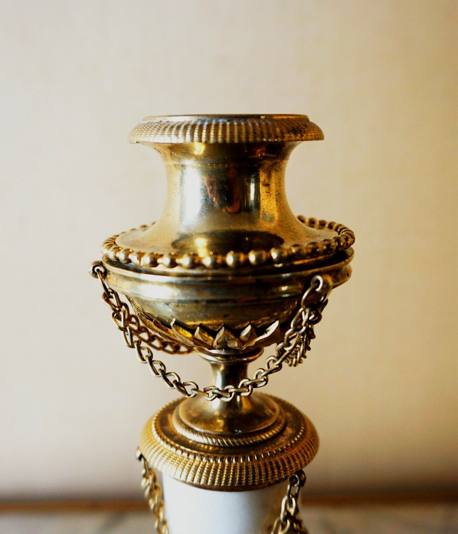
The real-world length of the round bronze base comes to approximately 46 millimetres.
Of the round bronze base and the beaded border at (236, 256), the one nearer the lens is the beaded border.
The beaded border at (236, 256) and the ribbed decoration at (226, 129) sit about 29 millimetres from each other.
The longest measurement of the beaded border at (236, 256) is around 57 millimetres.
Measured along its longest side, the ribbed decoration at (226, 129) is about 43 millimetres.
